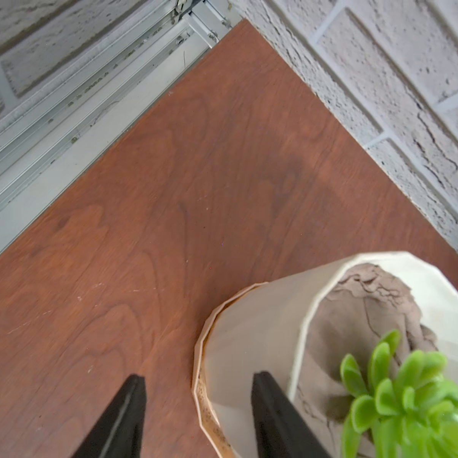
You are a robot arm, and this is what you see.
How far is the fingertip position from the succulent at pixel <411, 411>? Answer: Around 0.090 meters.
